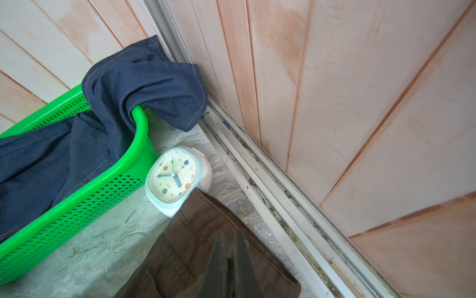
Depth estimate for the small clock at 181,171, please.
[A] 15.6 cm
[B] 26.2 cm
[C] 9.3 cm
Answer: B
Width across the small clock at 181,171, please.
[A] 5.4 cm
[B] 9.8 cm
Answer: B
